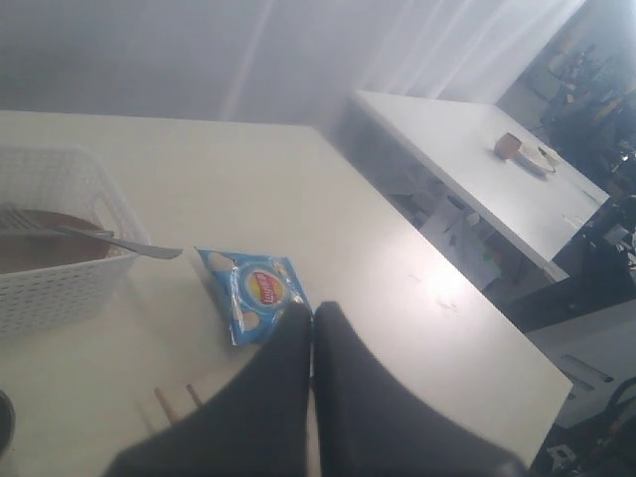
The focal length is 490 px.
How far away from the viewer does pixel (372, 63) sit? about 58.9 inches
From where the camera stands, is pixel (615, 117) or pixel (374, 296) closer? pixel (374, 296)
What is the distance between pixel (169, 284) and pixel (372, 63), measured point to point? about 45.2 inches
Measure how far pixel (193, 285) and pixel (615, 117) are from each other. about 111.6 inches
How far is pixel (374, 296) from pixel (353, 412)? about 26.0 inches
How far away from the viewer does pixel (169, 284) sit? about 21.3 inches
